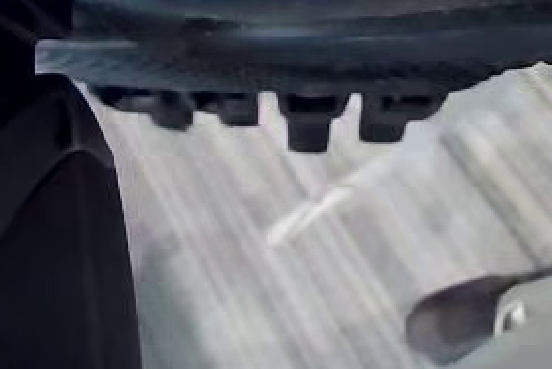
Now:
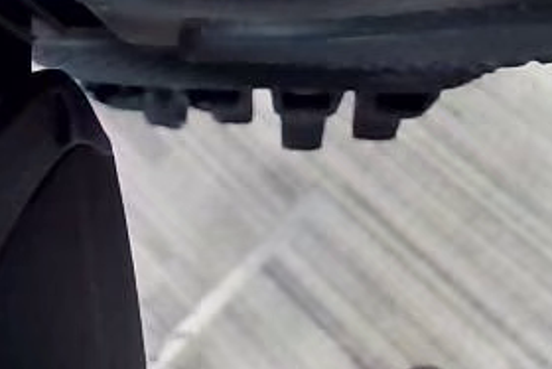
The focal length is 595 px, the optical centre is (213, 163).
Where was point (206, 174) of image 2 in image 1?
hidden
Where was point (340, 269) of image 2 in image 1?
[523, 154]
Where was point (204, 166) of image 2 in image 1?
hidden
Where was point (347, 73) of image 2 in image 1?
on the gripper
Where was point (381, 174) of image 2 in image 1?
out of view
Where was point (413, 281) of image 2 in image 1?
out of view
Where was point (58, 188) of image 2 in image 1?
on the gripper
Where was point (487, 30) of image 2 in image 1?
on the gripper
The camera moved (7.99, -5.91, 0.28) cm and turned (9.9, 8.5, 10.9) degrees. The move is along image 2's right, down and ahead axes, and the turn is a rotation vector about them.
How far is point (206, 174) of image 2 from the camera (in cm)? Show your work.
Match in image 1: hidden, so can't triangulate
Estimated depth: about 63.3 cm
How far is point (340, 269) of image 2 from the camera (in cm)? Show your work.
Match in image 1: (523, 154)
Lens distortion: small
With the camera's turn undone = (523, 154) rotated by (-9.9, -8.5, -10.9) degrees = (422, 207)
Shift in x = 422 - 340 = 82 px
Pixels from centre = 422 - 213 = 209 px
Depth = (focal length * move right - pixels from centre * move ahead) / shift = (595 * 7.99 - 209 * 0.28) / 82 = (4754.05 - 58.52) / 82 = 4695.53 / 82 = 57.3 cm
